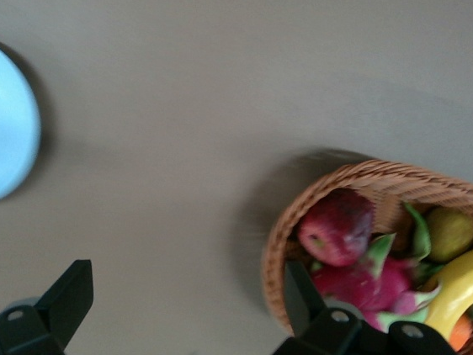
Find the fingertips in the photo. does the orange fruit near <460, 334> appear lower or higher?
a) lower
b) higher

a

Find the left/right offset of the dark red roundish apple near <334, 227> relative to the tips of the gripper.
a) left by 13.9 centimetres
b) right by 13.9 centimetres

b

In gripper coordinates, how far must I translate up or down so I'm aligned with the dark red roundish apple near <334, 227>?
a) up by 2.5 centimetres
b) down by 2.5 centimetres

b

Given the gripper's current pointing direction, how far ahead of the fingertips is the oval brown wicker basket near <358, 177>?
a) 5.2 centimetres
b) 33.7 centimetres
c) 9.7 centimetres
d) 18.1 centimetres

d

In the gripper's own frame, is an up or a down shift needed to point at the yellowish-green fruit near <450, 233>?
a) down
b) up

a

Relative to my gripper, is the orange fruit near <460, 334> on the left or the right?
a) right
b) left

a

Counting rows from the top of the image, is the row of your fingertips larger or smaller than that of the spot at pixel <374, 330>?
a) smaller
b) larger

a

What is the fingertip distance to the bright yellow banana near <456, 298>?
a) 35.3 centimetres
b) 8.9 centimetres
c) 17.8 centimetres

a

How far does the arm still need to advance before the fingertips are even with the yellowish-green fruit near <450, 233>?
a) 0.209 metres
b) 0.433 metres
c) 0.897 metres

a

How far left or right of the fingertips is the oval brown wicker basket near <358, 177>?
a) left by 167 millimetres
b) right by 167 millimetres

b

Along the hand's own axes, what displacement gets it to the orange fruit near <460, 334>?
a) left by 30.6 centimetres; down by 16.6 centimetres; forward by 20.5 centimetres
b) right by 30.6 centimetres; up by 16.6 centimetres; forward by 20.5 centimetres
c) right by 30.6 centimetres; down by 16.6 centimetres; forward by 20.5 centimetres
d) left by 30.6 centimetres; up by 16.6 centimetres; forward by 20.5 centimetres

c

